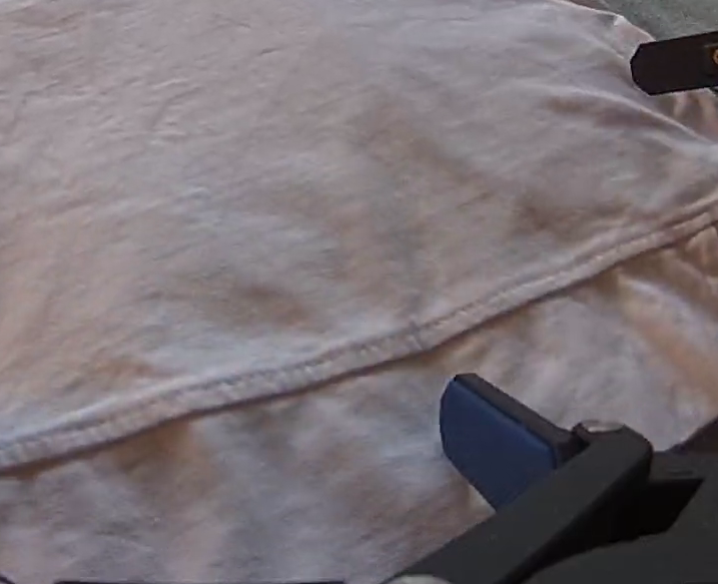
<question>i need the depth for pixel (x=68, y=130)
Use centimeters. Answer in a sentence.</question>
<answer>In this image, the depth of pixel (x=68, y=130) is roughly 20.3 cm.</answer>
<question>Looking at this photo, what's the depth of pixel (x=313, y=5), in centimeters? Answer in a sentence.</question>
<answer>The z-distance from the camera to pixel (x=313, y=5) is 25.9 cm.</answer>
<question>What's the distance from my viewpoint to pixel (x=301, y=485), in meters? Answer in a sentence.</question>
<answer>Pixel (x=301, y=485) is at a depth of 0.151 m.</answer>
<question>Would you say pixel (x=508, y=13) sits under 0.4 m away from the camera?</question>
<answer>yep</answer>
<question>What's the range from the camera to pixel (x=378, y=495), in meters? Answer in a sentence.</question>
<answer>Measured from the camera, pixel (x=378, y=495) is 0.153 m away.</answer>
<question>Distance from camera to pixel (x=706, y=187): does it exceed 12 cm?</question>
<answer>yep</answer>
